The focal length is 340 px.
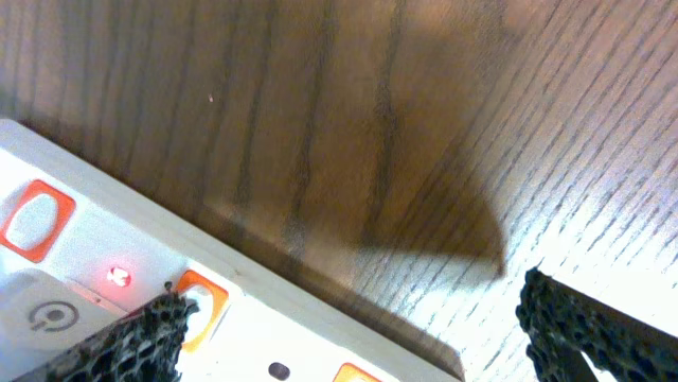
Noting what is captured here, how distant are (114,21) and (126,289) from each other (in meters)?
0.082

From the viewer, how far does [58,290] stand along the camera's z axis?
8.7cm

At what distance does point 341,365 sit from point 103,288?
7.3 cm

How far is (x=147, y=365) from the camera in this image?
0.270 ft

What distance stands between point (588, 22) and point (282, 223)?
0.333ft

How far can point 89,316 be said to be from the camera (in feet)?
0.276

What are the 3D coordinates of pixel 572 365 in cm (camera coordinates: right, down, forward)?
(5.6, 4.1, 8.0)

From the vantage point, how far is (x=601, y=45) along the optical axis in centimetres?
8.7

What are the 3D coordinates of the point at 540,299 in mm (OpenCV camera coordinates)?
(51, 27, 85)

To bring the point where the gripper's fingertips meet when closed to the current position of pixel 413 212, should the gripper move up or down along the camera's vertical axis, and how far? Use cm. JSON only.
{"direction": "up", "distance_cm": 2.8}

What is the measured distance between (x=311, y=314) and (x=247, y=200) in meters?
0.042

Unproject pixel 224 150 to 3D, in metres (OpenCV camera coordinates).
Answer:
(-0.036, -0.013, 0.110)

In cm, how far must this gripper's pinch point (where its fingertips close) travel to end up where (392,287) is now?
2.6

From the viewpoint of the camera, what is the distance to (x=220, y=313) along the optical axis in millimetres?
99

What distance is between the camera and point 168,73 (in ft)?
0.353

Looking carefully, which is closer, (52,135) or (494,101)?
(494,101)

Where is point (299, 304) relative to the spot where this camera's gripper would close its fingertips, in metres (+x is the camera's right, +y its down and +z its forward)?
(-0.011, 0.001, 0.013)

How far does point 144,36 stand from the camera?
10.6 cm

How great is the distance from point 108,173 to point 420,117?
0.106m

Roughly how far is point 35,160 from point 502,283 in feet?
0.489

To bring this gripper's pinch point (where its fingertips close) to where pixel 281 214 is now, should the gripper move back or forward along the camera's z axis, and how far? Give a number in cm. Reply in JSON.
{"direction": "forward", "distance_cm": 1.8}

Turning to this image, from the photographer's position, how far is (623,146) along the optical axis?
0.302 ft

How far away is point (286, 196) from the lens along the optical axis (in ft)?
0.364

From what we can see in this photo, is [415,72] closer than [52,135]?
Yes
